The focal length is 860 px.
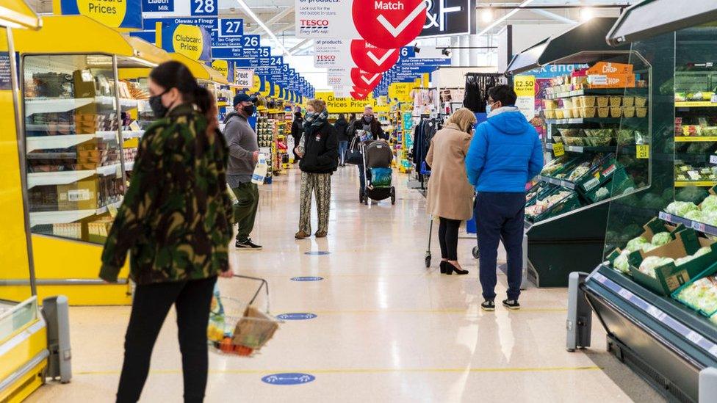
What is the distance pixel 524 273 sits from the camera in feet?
23.0

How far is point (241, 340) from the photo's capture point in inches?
132

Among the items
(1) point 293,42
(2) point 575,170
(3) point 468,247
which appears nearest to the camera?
(2) point 575,170

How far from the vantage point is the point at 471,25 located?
1046 centimetres

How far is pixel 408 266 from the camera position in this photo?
27.2ft

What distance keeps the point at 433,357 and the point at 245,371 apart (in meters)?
1.10

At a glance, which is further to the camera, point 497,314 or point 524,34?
point 524,34

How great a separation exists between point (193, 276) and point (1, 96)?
1.95 m

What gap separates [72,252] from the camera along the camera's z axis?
633cm

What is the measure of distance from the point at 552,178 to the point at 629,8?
3019 mm

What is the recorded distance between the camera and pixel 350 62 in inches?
755

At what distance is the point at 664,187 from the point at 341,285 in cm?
312

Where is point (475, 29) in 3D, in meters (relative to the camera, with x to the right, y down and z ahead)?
(1.45, -2.13, 10.66)

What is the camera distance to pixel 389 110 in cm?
3152

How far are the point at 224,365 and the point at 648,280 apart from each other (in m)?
2.34

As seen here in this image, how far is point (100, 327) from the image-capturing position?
578 cm

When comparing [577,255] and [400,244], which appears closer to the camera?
[577,255]

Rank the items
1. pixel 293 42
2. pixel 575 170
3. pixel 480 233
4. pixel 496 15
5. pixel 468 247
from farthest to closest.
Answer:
1. pixel 293 42
2. pixel 496 15
3. pixel 468 247
4. pixel 575 170
5. pixel 480 233

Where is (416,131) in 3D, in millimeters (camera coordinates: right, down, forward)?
(1004, -1212, 14773)

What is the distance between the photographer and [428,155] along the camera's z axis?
862 centimetres

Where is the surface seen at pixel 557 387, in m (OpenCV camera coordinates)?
(1.03, 0.96, 4.45)

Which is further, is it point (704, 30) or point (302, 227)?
point (302, 227)

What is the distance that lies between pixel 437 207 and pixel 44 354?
3.88 metres
